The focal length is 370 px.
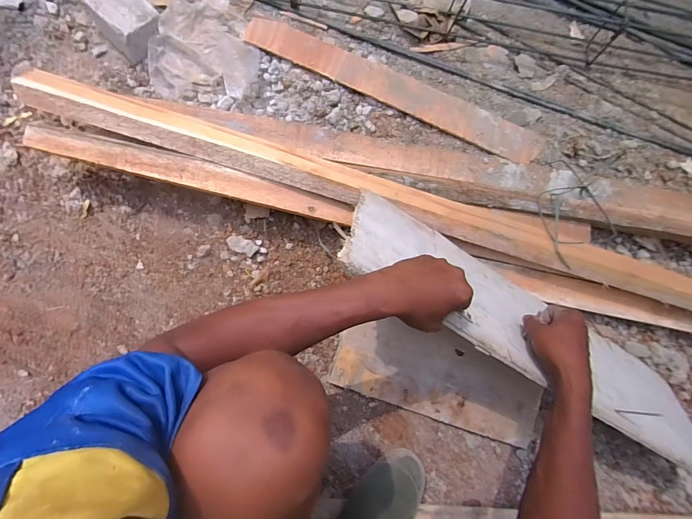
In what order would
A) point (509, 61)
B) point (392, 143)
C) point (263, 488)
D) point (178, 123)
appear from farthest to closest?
1. point (509, 61)
2. point (392, 143)
3. point (178, 123)
4. point (263, 488)

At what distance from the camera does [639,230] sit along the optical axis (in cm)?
74.6

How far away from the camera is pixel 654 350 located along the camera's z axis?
69.1cm

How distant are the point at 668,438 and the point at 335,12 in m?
1.020

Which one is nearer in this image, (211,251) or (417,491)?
(417,491)

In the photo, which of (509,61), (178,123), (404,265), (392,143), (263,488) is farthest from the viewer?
(509,61)

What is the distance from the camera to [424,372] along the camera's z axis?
663mm

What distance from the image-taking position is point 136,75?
813 millimetres

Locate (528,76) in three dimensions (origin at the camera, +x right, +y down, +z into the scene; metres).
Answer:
(0.412, -0.407, 0.825)

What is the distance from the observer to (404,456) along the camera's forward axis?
59.7cm

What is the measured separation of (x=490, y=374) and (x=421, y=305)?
1.263 feet

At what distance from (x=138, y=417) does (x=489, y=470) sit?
0.644 meters

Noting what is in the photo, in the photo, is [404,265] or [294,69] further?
[294,69]

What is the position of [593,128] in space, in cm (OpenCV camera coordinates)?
(55.9, -29.3, 80.8)

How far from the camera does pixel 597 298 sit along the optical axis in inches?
26.51

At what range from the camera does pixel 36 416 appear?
0.224m

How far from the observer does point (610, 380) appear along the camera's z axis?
583mm

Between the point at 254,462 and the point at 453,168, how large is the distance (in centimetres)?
67.2

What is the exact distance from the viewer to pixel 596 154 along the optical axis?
796 millimetres

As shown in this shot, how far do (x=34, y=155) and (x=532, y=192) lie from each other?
3.163 ft

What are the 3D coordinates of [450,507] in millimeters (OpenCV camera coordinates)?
(181, 431, 600)

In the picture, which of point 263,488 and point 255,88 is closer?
point 263,488

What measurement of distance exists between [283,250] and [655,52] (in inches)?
38.39
